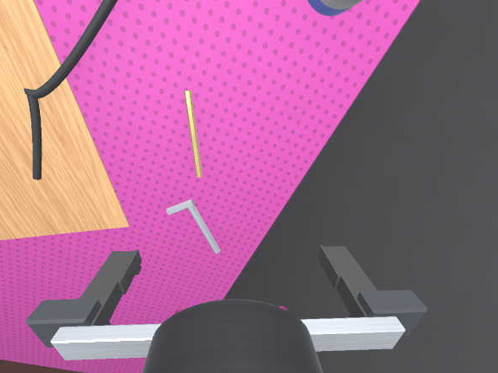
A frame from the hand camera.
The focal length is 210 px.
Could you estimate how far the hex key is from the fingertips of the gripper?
0.112 m
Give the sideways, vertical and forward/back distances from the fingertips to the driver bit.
0.031 m left, 0.051 m up and 0.101 m forward
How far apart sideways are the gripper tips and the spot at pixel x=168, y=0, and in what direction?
0.041 m left
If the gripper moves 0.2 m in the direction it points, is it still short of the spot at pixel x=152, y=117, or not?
Nope
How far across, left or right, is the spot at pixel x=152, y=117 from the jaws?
0.068 m left
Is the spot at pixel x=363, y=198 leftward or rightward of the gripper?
Right
